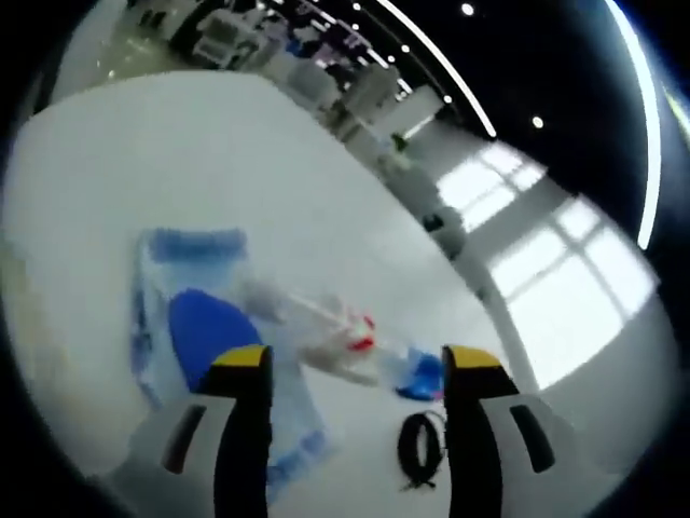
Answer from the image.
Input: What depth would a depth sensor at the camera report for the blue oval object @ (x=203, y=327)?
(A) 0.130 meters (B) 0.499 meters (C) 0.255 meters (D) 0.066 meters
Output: (A) 0.130 meters
